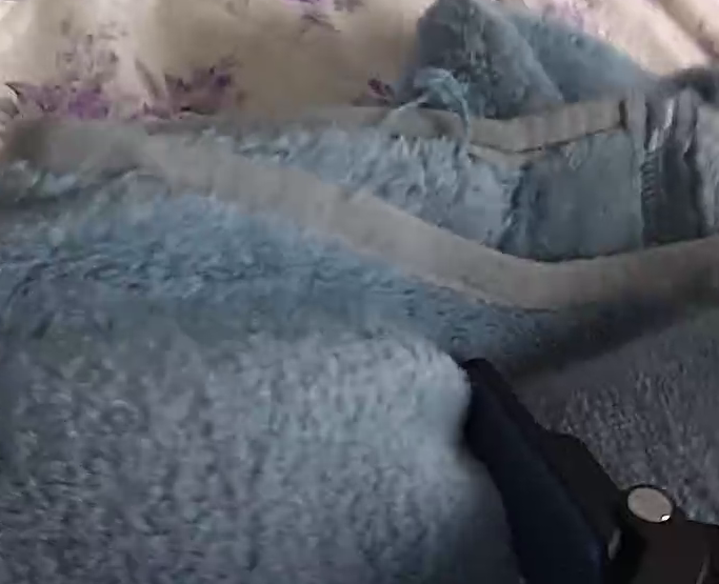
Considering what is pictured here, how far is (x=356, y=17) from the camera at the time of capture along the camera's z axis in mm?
170

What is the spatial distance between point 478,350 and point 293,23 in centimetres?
9.9

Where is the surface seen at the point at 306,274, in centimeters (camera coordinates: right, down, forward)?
(-0.8, -0.3, 9.6)

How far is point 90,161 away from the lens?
8.9cm

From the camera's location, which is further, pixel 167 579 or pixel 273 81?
pixel 273 81

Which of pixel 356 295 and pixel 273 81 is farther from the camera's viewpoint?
pixel 273 81

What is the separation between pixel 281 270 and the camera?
94 millimetres

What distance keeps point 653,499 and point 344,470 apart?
45 millimetres

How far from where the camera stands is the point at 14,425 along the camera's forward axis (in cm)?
7.0

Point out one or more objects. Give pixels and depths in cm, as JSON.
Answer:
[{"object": "small blue fleece", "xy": [203, 546], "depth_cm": 7.2}]

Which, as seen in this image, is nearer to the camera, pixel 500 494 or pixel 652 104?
pixel 500 494

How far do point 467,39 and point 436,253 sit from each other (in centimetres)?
4.6

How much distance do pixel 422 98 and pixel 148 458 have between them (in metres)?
0.081

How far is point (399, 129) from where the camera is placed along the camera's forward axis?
112 millimetres

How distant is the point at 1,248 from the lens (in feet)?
0.264

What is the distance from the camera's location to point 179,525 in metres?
0.072

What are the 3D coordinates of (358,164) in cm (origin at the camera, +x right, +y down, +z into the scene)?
(0.0, -2.1, 10.7)

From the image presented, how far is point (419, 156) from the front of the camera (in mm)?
112
